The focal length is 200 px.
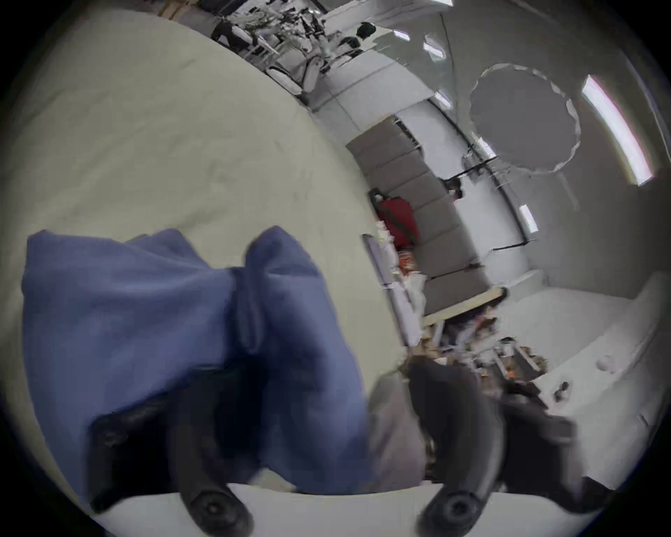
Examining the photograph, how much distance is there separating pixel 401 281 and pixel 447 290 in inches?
10.51

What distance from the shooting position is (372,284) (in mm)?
465

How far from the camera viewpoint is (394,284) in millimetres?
628

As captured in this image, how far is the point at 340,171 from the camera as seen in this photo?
666mm

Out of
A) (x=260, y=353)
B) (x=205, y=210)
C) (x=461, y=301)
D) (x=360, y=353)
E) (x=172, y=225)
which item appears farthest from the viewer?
(x=461, y=301)

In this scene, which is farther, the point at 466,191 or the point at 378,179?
the point at 466,191

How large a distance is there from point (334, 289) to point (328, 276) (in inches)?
0.88

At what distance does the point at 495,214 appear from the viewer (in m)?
5.088

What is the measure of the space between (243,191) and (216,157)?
5.7cm

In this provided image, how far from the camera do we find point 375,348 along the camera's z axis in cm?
34.7

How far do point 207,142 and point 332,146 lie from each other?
723 millimetres

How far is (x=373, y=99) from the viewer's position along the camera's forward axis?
2140 millimetres

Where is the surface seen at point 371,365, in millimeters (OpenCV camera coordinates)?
(62, 165, 311)

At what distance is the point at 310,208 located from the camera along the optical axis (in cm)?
34.4

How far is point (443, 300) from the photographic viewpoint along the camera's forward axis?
0.806 m

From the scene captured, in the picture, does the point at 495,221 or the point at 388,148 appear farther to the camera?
the point at 495,221

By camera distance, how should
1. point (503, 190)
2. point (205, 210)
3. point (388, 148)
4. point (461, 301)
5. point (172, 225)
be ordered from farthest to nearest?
point (503, 190) > point (388, 148) > point (461, 301) > point (205, 210) > point (172, 225)

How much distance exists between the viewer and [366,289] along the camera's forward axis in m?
0.422

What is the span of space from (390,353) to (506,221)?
24.363 feet

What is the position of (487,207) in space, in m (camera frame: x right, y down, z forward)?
(5.073, -2.075, 5.177)

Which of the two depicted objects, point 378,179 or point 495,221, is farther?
point 495,221

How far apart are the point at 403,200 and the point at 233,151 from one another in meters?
0.788

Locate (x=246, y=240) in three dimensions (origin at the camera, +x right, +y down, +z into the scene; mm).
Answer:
(-91, -29, 188)
